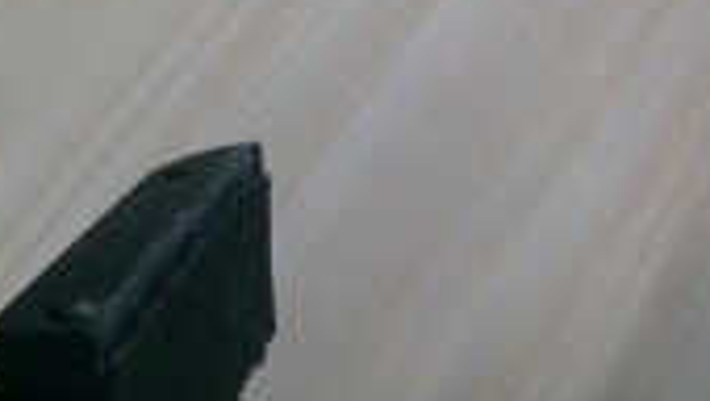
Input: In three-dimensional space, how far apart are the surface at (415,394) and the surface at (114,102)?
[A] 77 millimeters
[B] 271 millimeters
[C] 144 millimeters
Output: A
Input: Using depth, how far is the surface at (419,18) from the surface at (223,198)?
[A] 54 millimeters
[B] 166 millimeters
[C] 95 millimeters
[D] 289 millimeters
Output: C
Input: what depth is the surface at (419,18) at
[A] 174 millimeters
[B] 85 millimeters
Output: A
